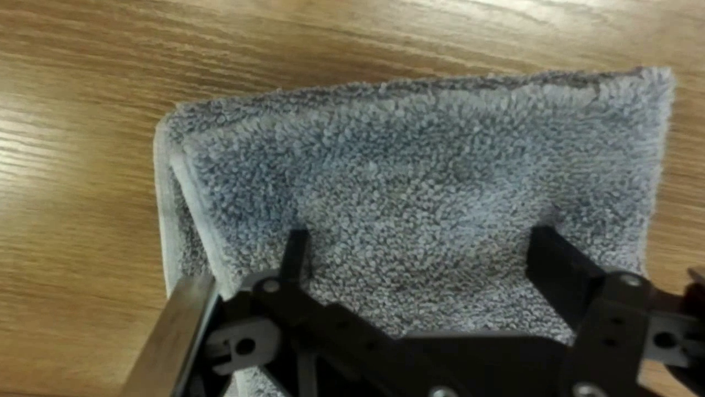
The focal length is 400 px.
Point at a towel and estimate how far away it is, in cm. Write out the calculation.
Position in the image: (417, 169)
Edge pixels: (159, 223), (654, 202)
Apparent size = √((654 − 159)² + (223 − 202)²) = 495 px
True size ≈ 19.4 cm
Depth = focal length × true size ÷ apparent size = 400 × 19.4 ÷ 495 = 15.7 cm
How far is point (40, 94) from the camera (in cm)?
16.8
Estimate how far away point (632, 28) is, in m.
0.16
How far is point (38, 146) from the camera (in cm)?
17.3
